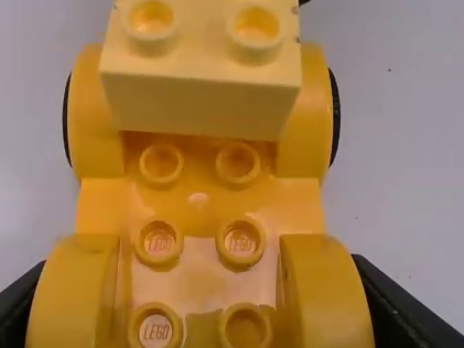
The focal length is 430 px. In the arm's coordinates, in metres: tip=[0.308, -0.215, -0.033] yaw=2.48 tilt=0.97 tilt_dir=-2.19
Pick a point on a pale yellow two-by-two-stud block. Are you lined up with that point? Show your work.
Pale yellow two-by-two-stud block: at (200, 84)
Where the gripper would land if it went straight down: (200, 282)
Offset right in the image ≈ 0.002 m
Offset up in the image ≈ 0.023 m
Image right, in the arm's axes = (cos(yaw), sin(yaw)) = (cos(2.48), sin(2.48)) = (-0.789, 0.614)
Image up, in the arm's axes = (-sin(yaw), cos(yaw)) = (-0.614, -0.789)
Move = offset right × image right + offset up × image up = 0.002 × (-0.789, 0.614) + 0.023 × (-0.614, -0.789) = (-0.016, -0.017) m
New position = tip + move = (0.308, -0.215) + (-0.016, -0.017) = (0.292, -0.232) m
Length of the move = √((-0.016)² + (-0.017)²) = 0.023 m
Lined up (within 0.02 m)? 0.023 ≥ 0.02, so no
